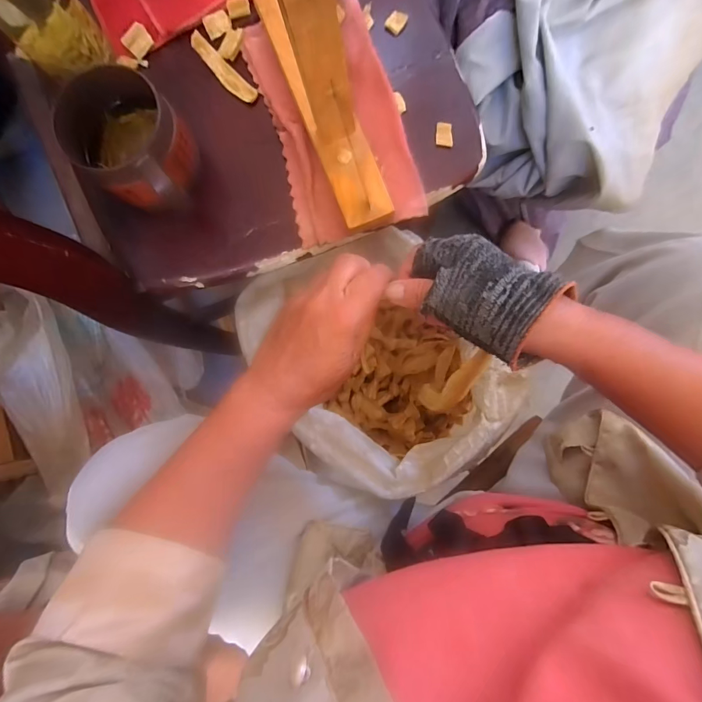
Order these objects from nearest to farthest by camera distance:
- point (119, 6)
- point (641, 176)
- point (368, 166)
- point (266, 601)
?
point (266, 601), point (368, 166), point (119, 6), point (641, 176)

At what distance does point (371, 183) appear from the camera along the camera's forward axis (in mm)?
361

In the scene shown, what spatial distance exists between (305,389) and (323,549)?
0.506 ft

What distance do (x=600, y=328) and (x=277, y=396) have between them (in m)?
0.212

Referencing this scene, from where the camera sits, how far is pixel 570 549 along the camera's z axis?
0.746 ft

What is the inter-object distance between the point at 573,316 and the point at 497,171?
42.7 centimetres

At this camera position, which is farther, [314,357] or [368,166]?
[368,166]

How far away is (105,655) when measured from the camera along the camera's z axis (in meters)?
0.215

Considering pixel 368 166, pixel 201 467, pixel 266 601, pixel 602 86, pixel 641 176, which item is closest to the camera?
pixel 201 467

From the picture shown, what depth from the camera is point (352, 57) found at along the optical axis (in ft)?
1.240

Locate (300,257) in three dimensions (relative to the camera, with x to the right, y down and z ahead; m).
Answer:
(-0.051, -0.093, 0.391)

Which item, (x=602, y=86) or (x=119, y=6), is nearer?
(x=119, y=6)

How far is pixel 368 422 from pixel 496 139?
44.5cm

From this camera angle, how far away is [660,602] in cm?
17.7

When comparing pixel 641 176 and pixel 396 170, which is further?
pixel 641 176

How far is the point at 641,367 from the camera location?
229mm

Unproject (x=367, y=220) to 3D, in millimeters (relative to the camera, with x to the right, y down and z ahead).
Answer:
(15, -119, 358)

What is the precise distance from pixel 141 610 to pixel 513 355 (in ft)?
0.891

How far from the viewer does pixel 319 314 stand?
272mm

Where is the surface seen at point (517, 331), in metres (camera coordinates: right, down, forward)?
(0.101, -0.012, 0.240)

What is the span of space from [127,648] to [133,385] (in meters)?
0.612

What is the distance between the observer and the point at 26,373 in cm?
58.9

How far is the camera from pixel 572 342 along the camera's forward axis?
244 mm
